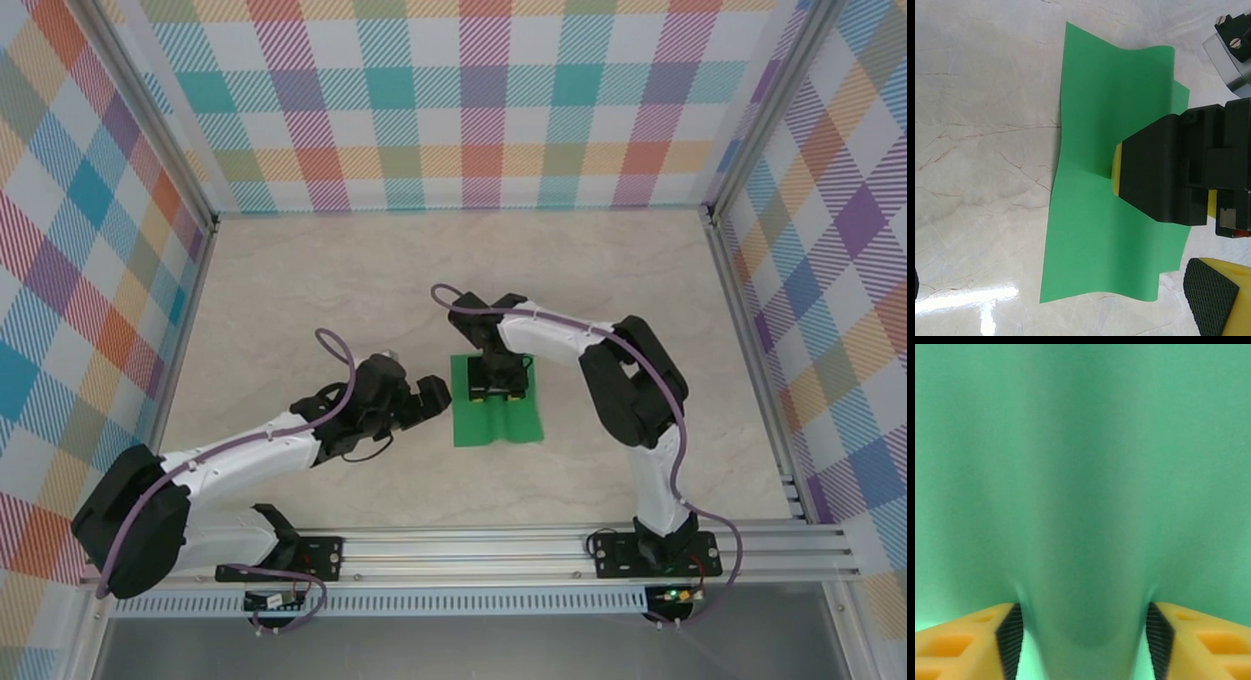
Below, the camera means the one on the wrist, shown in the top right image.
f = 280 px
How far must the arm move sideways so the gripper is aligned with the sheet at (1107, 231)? right: 4.6 cm
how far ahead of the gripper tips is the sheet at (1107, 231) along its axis 10.3 cm
